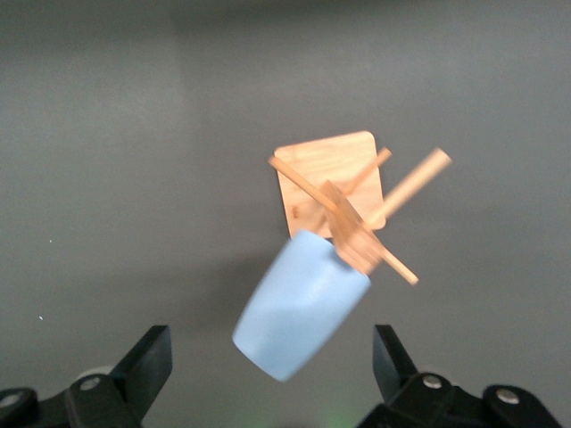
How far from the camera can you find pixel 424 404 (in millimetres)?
95

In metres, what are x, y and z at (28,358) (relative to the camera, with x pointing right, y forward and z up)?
(-0.499, 0.657, -0.274)

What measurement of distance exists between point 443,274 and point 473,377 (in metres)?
0.215

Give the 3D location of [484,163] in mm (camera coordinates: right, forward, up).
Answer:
(319, 559, 84)

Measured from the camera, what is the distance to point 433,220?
0.581 meters

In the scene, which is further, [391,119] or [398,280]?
[398,280]

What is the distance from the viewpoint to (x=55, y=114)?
1.856ft

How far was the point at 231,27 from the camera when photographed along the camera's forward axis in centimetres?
53.0

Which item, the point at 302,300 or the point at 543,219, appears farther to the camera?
the point at 543,219

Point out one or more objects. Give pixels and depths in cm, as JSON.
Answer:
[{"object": "cup", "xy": [300, 316], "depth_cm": 25.8}]

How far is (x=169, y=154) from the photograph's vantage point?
22.54 inches

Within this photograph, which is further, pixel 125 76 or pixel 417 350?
pixel 417 350

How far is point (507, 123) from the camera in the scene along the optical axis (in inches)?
21.45

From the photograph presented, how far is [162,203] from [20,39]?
0.337 m

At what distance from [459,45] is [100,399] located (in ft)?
2.024

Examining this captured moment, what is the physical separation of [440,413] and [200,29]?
1.921 feet

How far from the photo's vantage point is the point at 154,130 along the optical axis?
1.855 ft

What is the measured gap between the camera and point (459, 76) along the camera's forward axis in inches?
21.01
